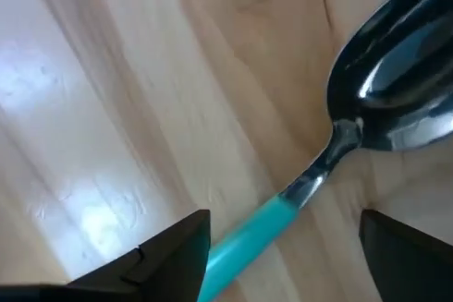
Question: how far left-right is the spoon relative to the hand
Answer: right: 3.4 centimeters

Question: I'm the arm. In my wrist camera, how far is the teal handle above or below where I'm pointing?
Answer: down: 1.0 centimeters

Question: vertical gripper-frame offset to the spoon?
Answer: up: 5.7 centimeters

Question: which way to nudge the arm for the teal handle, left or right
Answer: left

